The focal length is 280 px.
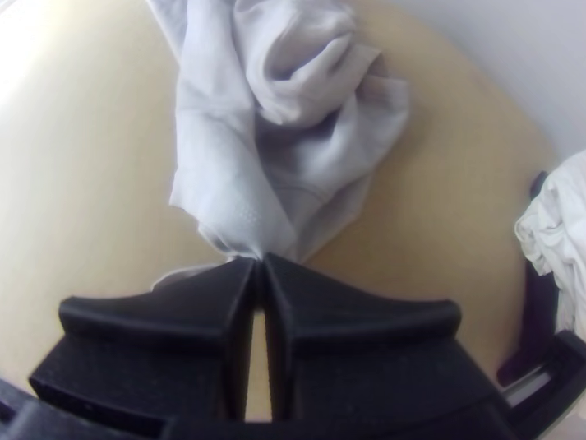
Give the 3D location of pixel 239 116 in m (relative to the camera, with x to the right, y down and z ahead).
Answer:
(-0.034, -0.068, 0.174)

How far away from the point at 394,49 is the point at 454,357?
1.147 feet

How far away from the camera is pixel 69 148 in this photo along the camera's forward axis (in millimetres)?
204

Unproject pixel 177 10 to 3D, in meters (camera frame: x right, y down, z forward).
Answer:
(-0.130, -0.242, 0.241)

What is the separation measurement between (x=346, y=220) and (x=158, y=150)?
168mm

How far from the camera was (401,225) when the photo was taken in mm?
234

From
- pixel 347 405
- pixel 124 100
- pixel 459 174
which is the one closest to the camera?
pixel 347 405

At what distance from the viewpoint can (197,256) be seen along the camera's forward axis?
20.5 cm

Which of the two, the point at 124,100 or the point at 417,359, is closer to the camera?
the point at 417,359

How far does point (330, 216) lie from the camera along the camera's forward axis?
21.4cm

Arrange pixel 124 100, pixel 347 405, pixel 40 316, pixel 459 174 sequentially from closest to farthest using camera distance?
pixel 347 405, pixel 40 316, pixel 124 100, pixel 459 174

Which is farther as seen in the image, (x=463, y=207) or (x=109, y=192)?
(x=463, y=207)

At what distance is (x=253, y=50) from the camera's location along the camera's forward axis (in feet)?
0.610

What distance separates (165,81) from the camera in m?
0.233

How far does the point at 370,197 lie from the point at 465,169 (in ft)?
0.418

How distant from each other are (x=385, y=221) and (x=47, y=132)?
34.9 centimetres

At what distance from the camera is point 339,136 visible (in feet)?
0.676

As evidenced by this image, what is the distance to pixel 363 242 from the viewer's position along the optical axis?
22.5 cm

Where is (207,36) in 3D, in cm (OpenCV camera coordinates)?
(-6.8, -15.1, 19.0)

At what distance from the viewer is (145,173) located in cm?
21.2

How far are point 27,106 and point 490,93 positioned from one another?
61.4 centimetres

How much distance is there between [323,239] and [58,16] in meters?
0.510

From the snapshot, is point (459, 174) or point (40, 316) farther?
point (459, 174)
